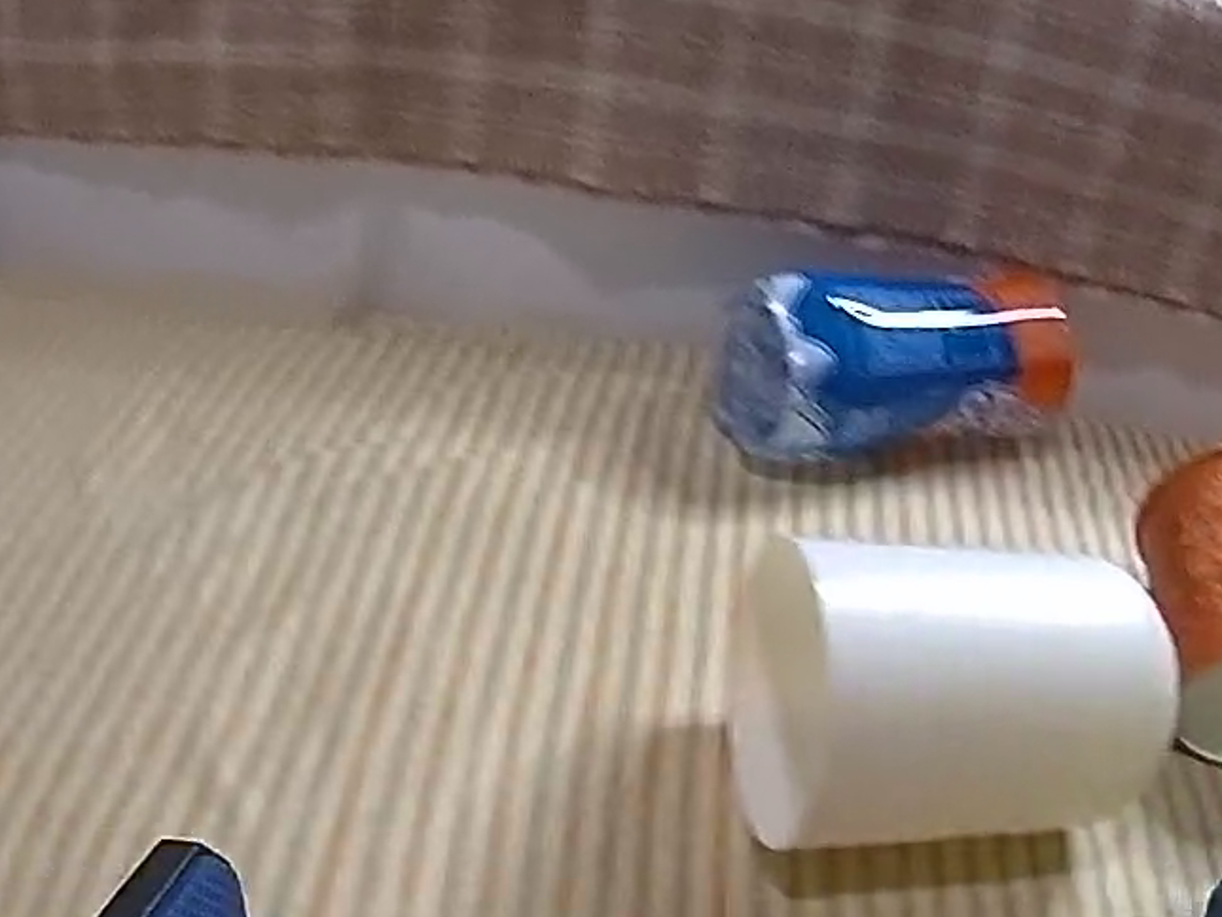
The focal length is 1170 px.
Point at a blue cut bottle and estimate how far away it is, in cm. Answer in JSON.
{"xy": [885, 366], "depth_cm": 38.4}
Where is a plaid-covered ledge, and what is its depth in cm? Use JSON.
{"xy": [707, 33], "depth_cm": 39.1}
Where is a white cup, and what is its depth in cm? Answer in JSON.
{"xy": [942, 690], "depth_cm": 24.6}
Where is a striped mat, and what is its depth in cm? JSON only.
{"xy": [137, 660], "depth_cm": 28.6}
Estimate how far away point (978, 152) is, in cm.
41.8
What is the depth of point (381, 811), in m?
0.266
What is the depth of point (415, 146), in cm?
41.8
